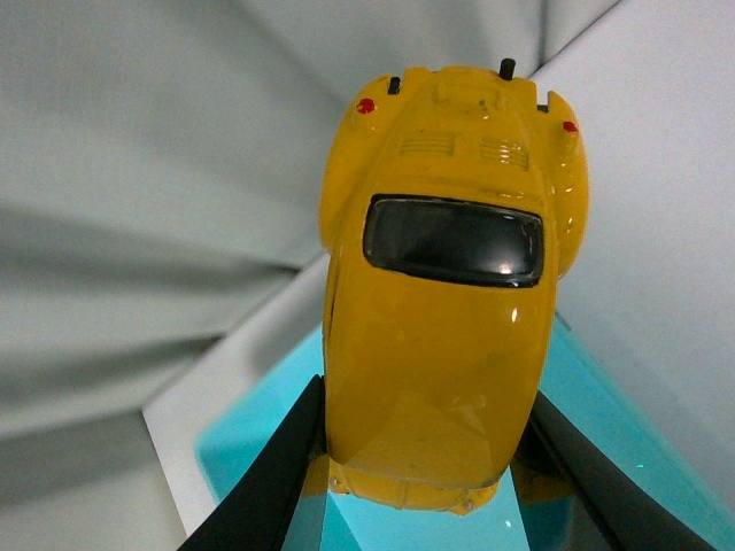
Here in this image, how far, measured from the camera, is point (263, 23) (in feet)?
0.558

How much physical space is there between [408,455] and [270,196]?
0.699 feet

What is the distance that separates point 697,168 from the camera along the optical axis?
0.949 ft

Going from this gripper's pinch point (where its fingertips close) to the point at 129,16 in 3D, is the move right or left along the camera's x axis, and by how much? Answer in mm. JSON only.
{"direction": "left", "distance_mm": 82}

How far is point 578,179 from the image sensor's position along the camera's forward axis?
2.97 inches

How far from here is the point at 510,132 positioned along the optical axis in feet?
0.235

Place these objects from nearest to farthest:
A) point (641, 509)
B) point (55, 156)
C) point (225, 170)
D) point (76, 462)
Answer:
point (641, 509)
point (55, 156)
point (225, 170)
point (76, 462)

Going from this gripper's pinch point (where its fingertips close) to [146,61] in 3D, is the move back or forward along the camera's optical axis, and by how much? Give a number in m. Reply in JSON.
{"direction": "forward", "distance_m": 0.053}

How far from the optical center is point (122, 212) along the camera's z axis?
20.7 cm

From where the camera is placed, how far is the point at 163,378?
0.424 metres

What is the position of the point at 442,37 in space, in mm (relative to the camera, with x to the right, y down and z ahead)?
(38, -125, 232)

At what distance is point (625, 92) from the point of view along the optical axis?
312 millimetres

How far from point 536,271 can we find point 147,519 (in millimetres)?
491

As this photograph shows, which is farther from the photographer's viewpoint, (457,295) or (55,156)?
(55,156)

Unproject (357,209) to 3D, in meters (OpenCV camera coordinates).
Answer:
(-0.001, -0.011, 0.070)

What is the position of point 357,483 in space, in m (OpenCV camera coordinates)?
(-0.002, 0.038, 0.086)

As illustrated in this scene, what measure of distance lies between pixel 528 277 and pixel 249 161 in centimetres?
18.9

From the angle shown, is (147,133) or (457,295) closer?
(457,295)

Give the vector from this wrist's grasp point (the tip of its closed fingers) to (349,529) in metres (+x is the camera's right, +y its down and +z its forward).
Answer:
(-0.022, 0.169, 0.249)

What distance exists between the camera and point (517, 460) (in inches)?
3.19

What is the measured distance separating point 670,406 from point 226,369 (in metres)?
0.347

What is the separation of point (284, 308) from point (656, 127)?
31.0 cm

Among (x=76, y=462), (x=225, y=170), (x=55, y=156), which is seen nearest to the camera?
(x=55, y=156)

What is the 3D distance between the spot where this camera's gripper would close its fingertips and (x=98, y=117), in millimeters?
143

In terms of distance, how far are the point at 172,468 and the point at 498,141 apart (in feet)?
1.531

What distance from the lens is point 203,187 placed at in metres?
0.222

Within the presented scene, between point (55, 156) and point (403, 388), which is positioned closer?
point (403, 388)
